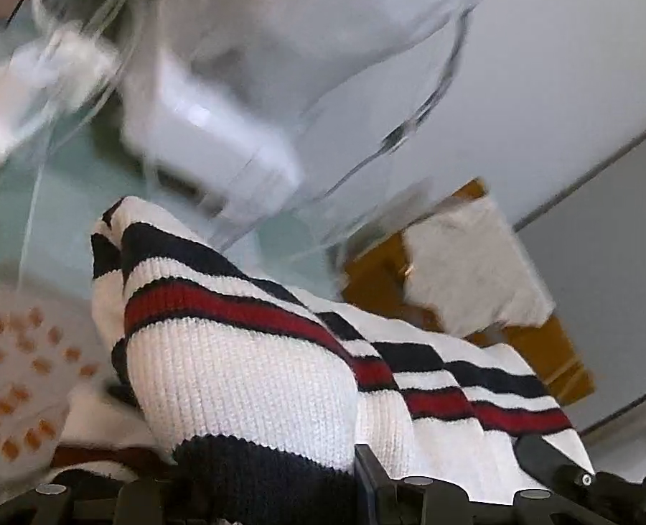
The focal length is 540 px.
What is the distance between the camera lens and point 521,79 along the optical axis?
0.87 metres

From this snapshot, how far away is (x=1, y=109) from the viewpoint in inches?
10.54

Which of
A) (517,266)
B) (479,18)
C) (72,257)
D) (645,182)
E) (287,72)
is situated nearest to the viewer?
(72,257)

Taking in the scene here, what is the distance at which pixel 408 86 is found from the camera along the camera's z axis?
0.84 m

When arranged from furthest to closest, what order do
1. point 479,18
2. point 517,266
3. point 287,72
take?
point 517,266, point 479,18, point 287,72

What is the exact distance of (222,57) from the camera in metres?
0.38

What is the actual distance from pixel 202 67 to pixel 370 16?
0.13 metres

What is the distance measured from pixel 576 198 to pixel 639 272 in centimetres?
23.0

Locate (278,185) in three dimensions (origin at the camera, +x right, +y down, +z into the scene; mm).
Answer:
(-34, -61, 421)

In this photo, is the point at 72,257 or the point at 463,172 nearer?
the point at 72,257

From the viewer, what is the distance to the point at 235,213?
0.43 m

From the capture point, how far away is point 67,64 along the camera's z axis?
0.943 feet

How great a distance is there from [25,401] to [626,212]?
111.8cm

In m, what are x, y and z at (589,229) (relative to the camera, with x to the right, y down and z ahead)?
(0.569, -0.083, 1.052)

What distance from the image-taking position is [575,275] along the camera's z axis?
3.418 ft

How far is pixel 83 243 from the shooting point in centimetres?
31.8

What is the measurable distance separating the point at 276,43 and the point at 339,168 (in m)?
0.59

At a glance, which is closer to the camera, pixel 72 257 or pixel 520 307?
pixel 72 257

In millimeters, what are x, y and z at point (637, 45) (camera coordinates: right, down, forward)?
(593, -428, 837)

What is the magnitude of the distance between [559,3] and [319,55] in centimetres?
63.0

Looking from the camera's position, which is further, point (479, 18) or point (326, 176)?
point (326, 176)

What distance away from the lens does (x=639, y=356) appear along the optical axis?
894 mm
